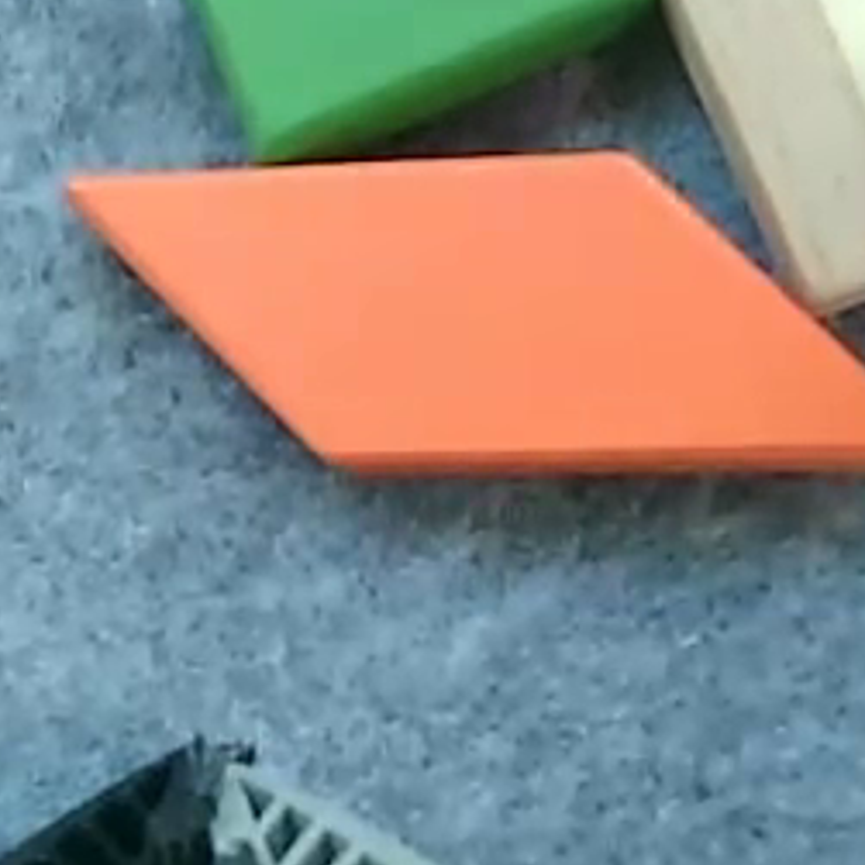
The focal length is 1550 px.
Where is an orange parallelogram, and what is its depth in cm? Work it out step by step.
Location: (528, 311)
Edges: (504, 160), (504, 470)
Apparent size = 470 − 160 = 310 px
True size ≈ 2.5 cm
Depth = focal length × true size ÷ apparent size = 1550 × 2.5 ÷ 310 = 12.5 cm
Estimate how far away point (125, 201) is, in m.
0.13
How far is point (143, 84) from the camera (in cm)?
14.3
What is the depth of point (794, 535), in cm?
12.9
